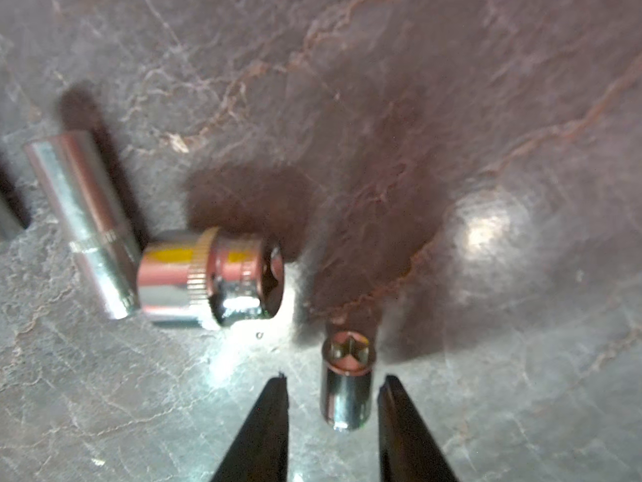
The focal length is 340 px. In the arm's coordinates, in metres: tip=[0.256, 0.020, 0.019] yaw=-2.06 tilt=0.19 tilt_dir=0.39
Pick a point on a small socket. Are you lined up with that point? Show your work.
Small socket: at (347, 387)
Where the gripper would land: (330, 400)
Offset right in the image ≈ 0.005 m
Offset up in the image ≈ 0.006 m
Image right, in the arm's axes = (cos(yaw), sin(yaw)) = (cos(-2.06), sin(-2.06)) = (-0.470, -0.883)
Image up, in the arm's axes = (-sin(yaw), cos(yaw)) = (0.883, -0.470)
Move = offset right × image right + offset up × image up = 0.005 × (-0.470, -0.883) + 0.006 × (0.883, -0.470) = (0.003, -0.007) m
New position = tip + move = (0.256, 0.020) + (0.003, -0.007) = (0.259, 0.013) m
Distance to move = √(0.003² + (-0.007)²) = 0.008 m
Lined up (within 0.02 m)? 0.008 < 0.02, so yes
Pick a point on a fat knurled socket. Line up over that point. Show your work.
Fat knurled socket: at (212, 278)
Where the gripper would land: (330, 400)
Offset right in the image ≈ -0.026 m
Offset up in the image ≈ 0.040 m
Image right, in the arm's axes = (cos(yaw), sin(yaw)) = (cos(-2.06), sin(-2.06)) = (-0.470, -0.883)
Image up, in the arm's axes = (-sin(yaw), cos(yaw)) = (0.883, -0.470)
Move = offset right × image right + offset up × image up = -0.026 × (-0.470, -0.883) + 0.040 × (0.883, -0.470) = (0.048, 0.004) m
New position = tip + move = (0.256, 0.020) + (0.048, 0.004) = (0.304, 0.024) m
Distance to move = √(0.048² + 0.004²) = 0.048 m
Lined up before the move (within 0.02 m)? 0.048 ≥ 0.02, so no
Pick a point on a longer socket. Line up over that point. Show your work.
Longer socket: at (82, 218)
Where the gripper would land: (330, 400)
Offset right in the image ≈ -0.064 m
Offset up in the image ≈ 0.048 m
Image right, in the arm's axes = (cos(yaw), sin(yaw)) = (cos(-2.06), sin(-2.06)) = (-0.470, -0.883)
Image up, in the arm's axes = (-sin(yaw), cos(yaw)) = (0.883, -0.470)
Move = offset right × image right + offset up × image up = -0.064 × (-0.470, -0.883) + 0.048 × (0.883, -0.470) = (0.072, 0.034) m
New position = tip + move = (0.256, 0.020) + (0.072, 0.034) = (0.328, 0.054) m
Distance to move = √(0.072² + 0.034²) = 0.080 m
Lined up before the move (within 0.02 m)? 0.080 ≥ 0.02, so no
